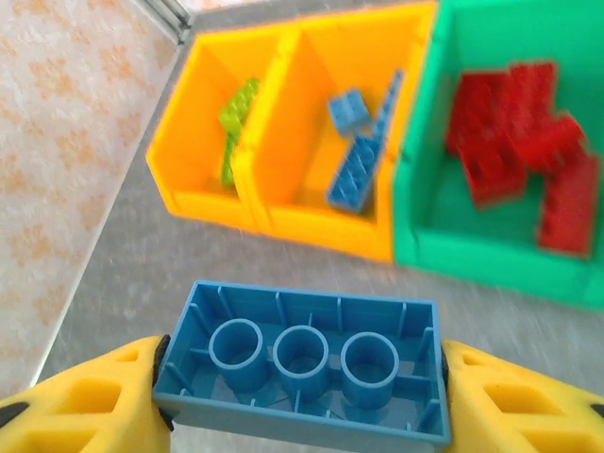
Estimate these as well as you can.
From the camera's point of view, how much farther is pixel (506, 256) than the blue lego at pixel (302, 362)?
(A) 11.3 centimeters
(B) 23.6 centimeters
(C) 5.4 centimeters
A
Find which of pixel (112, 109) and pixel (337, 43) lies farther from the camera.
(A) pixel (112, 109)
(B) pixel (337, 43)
A
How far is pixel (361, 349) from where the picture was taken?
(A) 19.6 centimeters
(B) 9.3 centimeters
B
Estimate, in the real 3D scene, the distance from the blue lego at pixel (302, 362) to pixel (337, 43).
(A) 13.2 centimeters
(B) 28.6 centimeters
B
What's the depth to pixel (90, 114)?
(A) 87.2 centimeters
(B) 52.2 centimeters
B
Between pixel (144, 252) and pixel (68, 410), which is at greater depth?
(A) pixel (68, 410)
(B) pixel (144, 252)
B
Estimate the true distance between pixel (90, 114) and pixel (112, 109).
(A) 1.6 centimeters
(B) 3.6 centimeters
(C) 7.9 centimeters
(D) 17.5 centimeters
B
